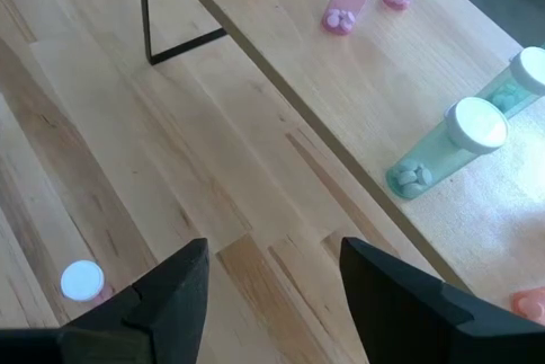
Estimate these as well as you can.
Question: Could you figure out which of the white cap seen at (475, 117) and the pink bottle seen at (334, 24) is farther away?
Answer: pink bottle

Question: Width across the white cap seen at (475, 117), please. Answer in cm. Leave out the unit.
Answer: 2.7

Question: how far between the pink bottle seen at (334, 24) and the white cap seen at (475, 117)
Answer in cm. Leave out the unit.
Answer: 13.4

